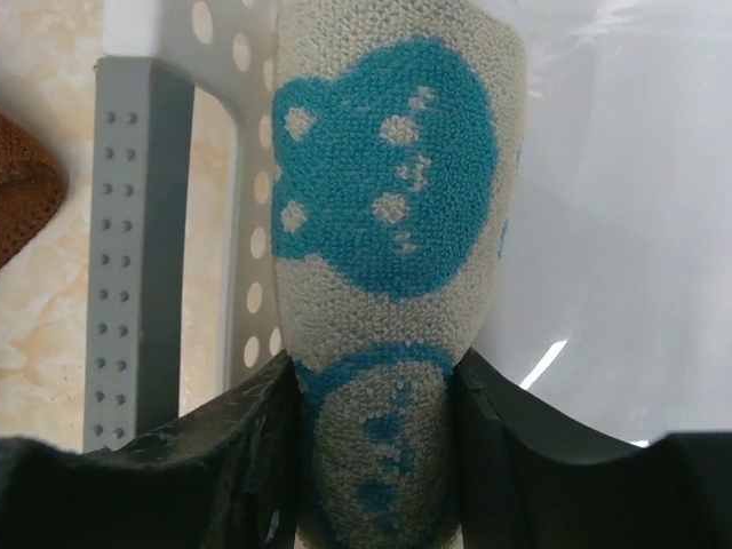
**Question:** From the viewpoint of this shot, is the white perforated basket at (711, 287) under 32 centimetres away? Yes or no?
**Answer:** Yes

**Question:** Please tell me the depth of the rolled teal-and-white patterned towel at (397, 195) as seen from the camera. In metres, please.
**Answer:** Around 0.086 metres

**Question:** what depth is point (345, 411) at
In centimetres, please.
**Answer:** Around 9.9 centimetres

